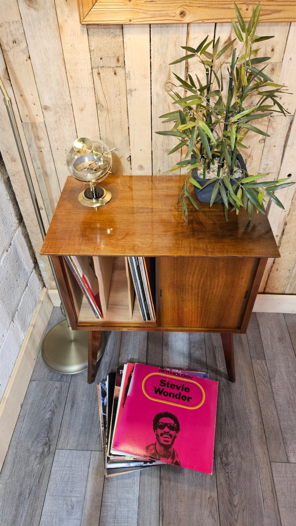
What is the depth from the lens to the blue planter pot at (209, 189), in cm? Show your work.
Edges: (194, 188), (246, 169)
Actual span across the view ≈ 18.1 cm
Apparent span = √((246 − 194)² + (188 − 169)²) = 55 px
Focal length ≈ 360 px
Distance = focal length × actual span ÷ apparent span = 360 × 18.1 ÷ 55 = 118.5 cm
